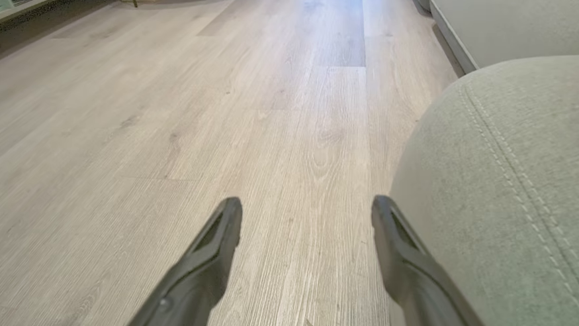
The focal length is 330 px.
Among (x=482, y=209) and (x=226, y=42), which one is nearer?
(x=482, y=209)

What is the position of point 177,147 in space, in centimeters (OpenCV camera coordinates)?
(-27.7, -3.7, 83.3)

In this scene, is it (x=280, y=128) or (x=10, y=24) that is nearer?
(x=280, y=128)

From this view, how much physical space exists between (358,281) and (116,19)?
73.64 inches

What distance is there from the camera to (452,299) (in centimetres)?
7.0

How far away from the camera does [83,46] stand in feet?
4.876

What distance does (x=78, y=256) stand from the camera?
23.53 inches

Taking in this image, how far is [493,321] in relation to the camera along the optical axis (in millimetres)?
159

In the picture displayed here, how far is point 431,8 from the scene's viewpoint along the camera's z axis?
137.4 cm

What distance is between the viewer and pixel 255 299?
0.511 meters

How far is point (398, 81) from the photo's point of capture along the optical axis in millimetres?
1025

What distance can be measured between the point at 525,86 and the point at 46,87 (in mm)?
1391

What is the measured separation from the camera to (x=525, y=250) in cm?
16.4

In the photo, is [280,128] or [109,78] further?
[109,78]

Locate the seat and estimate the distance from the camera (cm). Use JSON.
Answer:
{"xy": [542, 214], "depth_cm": 17.0}

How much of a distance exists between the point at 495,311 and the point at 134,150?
2.731 feet

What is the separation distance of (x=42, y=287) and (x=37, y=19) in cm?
199.6

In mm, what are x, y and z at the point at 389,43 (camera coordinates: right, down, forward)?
(394, -468, 1275)
